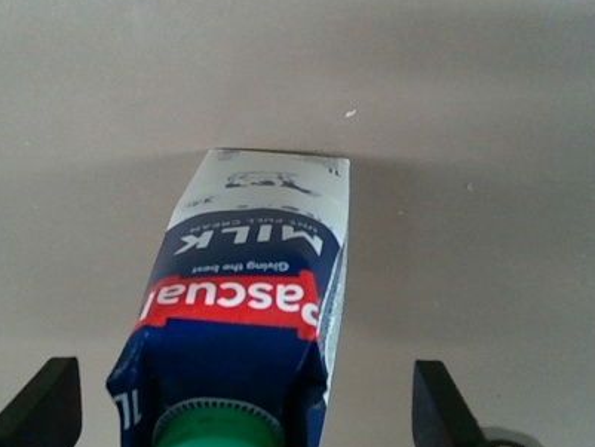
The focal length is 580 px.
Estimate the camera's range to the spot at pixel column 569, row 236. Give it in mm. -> 319 millimetres
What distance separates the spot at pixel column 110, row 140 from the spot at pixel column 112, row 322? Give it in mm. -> 115 millimetres
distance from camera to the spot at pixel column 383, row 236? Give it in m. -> 0.322 metres
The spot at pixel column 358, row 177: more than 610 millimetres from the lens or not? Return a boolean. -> false
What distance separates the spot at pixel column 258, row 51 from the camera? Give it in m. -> 0.283 metres
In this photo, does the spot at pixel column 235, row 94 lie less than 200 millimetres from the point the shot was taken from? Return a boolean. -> false
